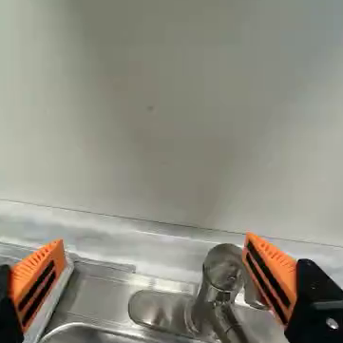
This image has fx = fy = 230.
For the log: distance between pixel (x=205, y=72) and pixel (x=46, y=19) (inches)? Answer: About 6.3 in.
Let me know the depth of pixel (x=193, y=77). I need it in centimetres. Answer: It's about 23.5 cm away.
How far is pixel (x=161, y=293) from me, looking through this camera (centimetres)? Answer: About 38.1 cm from the camera.
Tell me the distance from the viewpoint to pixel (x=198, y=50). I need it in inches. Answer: It's about 8.7 in away.
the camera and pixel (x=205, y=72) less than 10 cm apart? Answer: no
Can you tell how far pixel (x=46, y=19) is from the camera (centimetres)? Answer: Roughly 21.8 cm from the viewpoint.
